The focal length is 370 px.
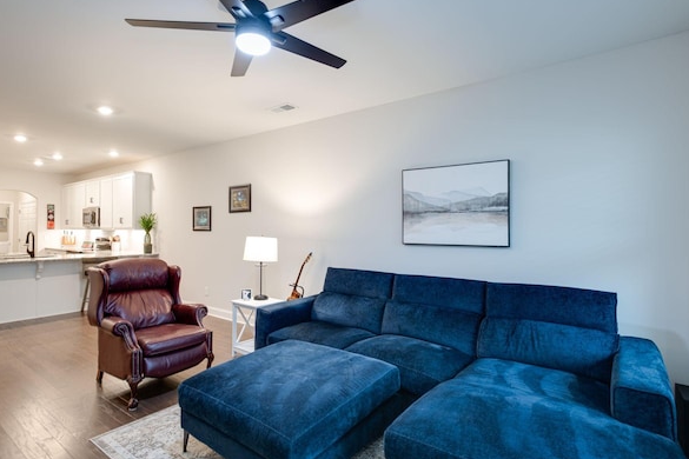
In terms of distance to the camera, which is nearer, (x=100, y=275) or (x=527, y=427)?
(x=527, y=427)

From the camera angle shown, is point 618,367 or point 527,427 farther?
point 618,367

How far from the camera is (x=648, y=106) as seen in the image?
2559 millimetres

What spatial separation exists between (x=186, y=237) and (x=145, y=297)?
103 inches

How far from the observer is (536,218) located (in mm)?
2947

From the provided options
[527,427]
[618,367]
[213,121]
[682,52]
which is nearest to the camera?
[527,427]

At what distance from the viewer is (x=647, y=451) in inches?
57.5

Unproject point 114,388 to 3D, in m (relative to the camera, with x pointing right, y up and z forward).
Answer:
(-1.89, -1.31, 3.03)

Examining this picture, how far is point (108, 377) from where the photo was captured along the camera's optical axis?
3.27m

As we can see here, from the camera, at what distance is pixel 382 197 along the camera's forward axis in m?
3.77

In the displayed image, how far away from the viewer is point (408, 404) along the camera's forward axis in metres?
2.45

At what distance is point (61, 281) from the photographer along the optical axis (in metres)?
5.55

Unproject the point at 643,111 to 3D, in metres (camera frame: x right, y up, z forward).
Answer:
(2.04, 0.81, 2.57)

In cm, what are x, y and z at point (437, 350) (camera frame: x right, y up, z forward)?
(65, -85, 263)

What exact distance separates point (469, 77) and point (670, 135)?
4.68 feet

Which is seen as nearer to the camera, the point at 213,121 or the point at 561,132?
the point at 561,132

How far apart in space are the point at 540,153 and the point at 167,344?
10.8 ft

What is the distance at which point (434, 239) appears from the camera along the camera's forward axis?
3395 millimetres

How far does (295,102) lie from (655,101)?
2869 mm

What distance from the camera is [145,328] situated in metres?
3.17

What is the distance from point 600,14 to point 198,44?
254 centimetres

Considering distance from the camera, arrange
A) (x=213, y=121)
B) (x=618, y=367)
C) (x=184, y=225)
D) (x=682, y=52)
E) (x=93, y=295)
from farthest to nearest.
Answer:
1. (x=184, y=225)
2. (x=213, y=121)
3. (x=93, y=295)
4. (x=682, y=52)
5. (x=618, y=367)

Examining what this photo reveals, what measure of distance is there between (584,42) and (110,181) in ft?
23.6
